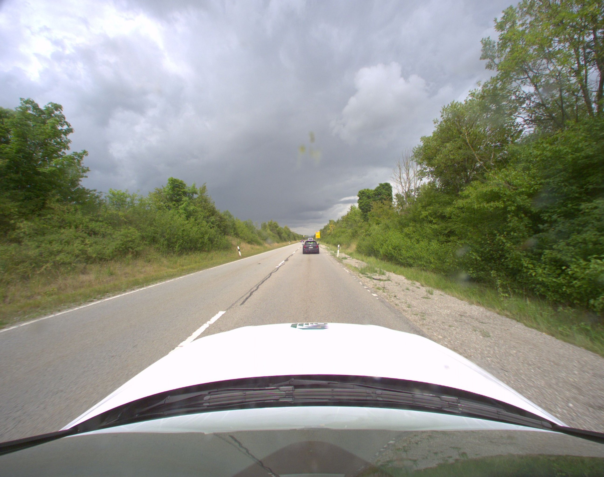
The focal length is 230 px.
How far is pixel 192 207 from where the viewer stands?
20727mm

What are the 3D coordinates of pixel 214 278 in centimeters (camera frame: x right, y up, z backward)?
(-372, -167, -916)

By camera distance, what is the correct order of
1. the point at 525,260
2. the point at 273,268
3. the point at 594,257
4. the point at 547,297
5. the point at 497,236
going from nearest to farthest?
the point at 594,257 < the point at 547,297 < the point at 525,260 < the point at 497,236 < the point at 273,268

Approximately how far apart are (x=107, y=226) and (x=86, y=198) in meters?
4.21

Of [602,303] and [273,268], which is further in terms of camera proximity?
[273,268]

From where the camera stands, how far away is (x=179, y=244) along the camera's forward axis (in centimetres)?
1705

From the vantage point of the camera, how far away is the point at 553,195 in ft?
17.1

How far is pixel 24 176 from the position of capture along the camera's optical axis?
12.0 m

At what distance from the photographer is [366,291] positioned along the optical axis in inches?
254

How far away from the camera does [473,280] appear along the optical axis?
7471 mm

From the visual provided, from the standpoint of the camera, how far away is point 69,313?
4.89 meters

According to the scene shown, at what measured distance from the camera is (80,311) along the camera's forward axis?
504cm

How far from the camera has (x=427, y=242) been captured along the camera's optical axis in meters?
11.1

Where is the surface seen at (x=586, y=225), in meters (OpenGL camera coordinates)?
(5.86, 0.25, -4.73)

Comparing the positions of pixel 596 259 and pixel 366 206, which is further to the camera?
pixel 366 206

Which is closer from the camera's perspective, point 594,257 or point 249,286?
point 594,257

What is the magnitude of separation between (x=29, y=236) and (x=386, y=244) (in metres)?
17.5

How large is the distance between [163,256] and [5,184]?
24.6ft

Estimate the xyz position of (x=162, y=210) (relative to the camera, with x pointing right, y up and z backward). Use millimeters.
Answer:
(-12370, 2256, -19469)

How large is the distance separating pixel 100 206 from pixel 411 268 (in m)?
18.2

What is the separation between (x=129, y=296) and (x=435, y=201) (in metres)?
15.0

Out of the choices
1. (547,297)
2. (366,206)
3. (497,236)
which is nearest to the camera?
(547,297)

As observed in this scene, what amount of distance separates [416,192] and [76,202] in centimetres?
2537
